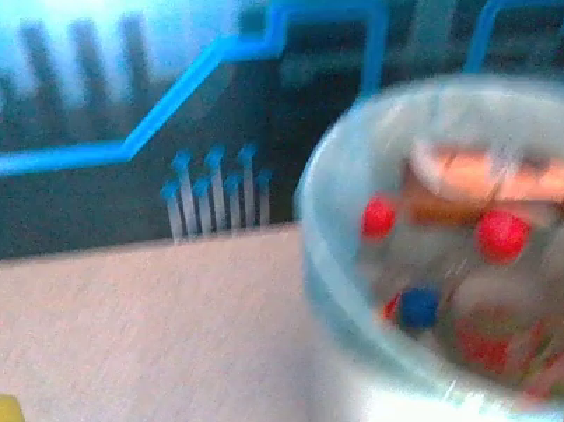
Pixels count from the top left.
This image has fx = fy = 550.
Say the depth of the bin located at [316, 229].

29.5 centimetres from the camera.

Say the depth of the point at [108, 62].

51.1 centimetres from the camera.

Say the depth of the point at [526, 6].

55.6 centimetres from the camera.

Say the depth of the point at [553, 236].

36.8 centimetres from the camera.

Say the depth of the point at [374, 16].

53.1 centimetres from the camera.

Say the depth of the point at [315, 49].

54.5 centimetres from the camera.

